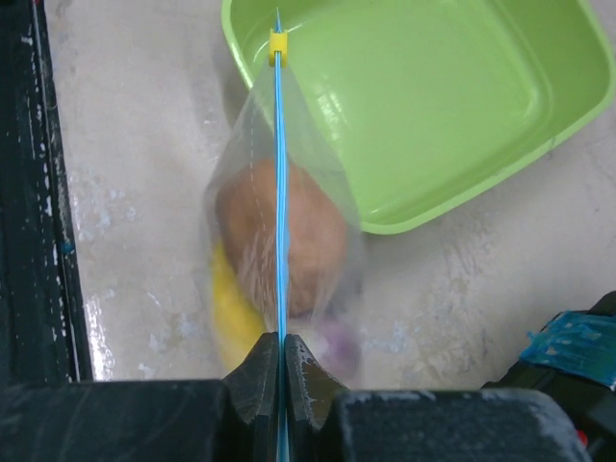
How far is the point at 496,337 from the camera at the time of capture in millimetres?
440

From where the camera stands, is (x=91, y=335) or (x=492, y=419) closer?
(x=492, y=419)

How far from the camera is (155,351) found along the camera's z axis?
14.55 inches

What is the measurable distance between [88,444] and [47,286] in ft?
1.29

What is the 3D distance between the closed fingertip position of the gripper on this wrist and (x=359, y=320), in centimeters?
27.9

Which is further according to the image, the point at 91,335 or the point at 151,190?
the point at 151,190

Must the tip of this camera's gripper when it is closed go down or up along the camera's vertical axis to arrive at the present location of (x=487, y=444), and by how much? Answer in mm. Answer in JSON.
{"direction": "up", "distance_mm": 22}

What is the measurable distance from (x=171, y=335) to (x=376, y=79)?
34.1 cm

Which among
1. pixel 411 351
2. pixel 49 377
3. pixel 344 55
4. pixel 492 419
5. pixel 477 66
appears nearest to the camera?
pixel 492 419

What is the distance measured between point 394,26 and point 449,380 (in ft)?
1.28

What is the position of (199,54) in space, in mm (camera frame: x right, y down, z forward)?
(-113, -184, 430)

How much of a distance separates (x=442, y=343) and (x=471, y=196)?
154 millimetres

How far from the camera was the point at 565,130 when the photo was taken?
0.41m

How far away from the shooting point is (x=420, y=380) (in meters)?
0.41

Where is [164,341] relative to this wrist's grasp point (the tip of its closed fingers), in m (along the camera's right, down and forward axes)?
(-0.122, 0.063, 0.227)

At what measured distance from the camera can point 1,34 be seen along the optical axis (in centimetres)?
38.8

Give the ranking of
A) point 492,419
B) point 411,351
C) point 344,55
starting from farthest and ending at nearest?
point 344,55, point 411,351, point 492,419

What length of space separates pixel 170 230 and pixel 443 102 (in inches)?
12.89

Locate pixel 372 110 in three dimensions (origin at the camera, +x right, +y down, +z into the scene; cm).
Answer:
(6.9, -13.0, 45.6)

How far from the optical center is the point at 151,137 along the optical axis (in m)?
0.40

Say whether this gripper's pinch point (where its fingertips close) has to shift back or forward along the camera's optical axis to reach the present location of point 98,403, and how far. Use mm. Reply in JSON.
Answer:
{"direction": "back", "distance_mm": 113}

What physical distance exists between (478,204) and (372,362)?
0.21m

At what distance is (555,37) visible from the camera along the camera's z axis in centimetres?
47.1

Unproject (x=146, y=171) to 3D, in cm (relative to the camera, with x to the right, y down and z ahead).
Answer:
(-15.6, -5.7, 39.7)

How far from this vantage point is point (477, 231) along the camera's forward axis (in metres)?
0.46

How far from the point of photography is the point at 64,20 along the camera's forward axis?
40.8cm

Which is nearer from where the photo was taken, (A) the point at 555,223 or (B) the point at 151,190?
(B) the point at 151,190
